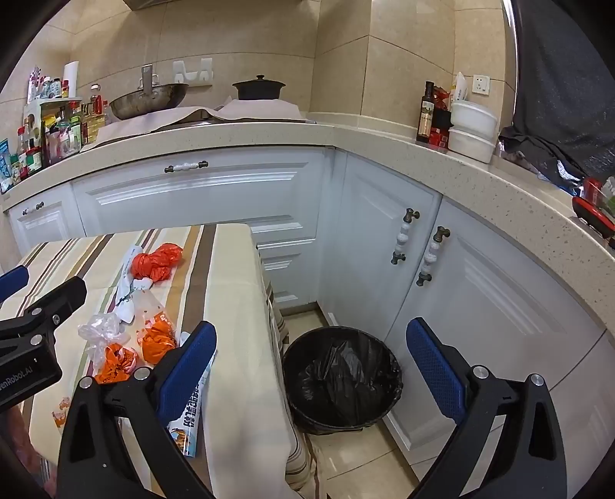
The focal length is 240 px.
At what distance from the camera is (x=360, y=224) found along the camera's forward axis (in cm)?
60.4

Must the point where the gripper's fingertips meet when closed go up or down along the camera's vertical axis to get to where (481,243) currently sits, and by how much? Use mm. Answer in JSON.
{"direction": "up", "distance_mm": 58}

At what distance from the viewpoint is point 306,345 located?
0.563 metres

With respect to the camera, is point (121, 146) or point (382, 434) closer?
point (121, 146)

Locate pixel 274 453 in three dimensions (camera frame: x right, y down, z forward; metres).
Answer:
(-0.033, 0.178, 0.158)

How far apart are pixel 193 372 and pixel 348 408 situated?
0.497 m

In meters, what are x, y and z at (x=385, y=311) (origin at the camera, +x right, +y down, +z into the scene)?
(0.182, 0.131, 0.544)

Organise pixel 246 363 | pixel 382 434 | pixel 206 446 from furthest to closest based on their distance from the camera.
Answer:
pixel 382 434 → pixel 246 363 → pixel 206 446

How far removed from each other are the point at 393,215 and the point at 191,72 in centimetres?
102.3

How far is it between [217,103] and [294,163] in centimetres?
65.1

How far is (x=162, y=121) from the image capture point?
0.480m

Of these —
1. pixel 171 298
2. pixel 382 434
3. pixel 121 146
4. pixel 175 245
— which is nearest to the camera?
pixel 171 298

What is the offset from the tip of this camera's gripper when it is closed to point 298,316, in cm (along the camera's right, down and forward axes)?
(-5.7, 22.8, 91.1)

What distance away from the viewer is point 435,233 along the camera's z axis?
1.124 feet

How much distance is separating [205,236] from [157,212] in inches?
9.85

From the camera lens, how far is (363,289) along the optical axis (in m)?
0.632

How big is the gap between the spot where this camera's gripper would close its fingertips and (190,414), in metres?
0.152

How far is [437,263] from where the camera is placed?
37.7 centimetres

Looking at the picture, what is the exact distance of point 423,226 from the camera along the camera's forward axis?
0.393 metres

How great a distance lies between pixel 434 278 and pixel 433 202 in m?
0.135

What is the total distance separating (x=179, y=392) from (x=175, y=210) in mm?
639

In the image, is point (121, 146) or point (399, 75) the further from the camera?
point (399, 75)

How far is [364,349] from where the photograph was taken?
1.846 feet

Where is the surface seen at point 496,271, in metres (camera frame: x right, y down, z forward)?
(0.267, 0.020, 0.263)

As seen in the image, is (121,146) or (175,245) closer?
(175,245)

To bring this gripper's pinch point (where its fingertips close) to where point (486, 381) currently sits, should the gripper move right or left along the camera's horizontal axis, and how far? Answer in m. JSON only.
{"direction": "right", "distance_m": 0.058}

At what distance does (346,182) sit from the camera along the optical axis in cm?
64.2
